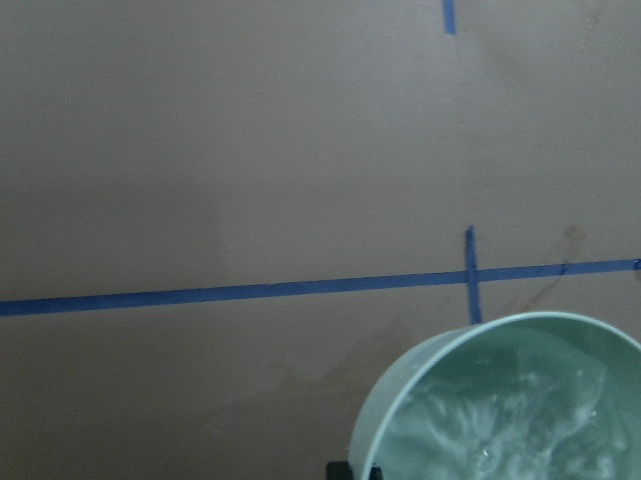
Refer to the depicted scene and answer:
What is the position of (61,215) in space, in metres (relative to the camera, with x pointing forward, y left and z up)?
(0.317, 0.177, 0.019)

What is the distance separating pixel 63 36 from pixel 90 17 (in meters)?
0.023

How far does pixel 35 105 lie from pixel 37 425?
0.213 metres

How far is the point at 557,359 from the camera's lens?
0.214m

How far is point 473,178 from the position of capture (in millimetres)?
390

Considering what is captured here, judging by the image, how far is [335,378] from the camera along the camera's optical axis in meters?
0.348

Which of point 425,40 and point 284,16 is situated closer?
point 284,16

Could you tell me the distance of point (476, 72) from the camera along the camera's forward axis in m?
0.396

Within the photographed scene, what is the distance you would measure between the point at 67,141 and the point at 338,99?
0.649ft

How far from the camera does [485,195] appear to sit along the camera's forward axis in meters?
0.392

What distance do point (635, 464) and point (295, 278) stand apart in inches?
8.89

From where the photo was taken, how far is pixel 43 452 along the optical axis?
30.0 centimetres

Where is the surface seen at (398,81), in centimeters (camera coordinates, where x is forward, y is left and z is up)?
(37.8, -6.3, 13.1)

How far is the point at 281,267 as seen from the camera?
13.72 inches

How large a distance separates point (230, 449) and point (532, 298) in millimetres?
272

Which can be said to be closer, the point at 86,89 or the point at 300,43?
the point at 86,89

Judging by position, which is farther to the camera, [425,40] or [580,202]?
[580,202]

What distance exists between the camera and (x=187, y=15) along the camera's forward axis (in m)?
0.339

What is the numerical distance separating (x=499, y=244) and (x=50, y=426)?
1.177 ft

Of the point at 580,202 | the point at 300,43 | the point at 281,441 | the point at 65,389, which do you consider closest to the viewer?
the point at 65,389

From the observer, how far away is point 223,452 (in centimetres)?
32.8

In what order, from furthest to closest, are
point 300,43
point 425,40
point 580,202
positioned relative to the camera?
point 580,202 > point 425,40 > point 300,43

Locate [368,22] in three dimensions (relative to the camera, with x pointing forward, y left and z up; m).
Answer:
(0.371, -0.038, 0.176)
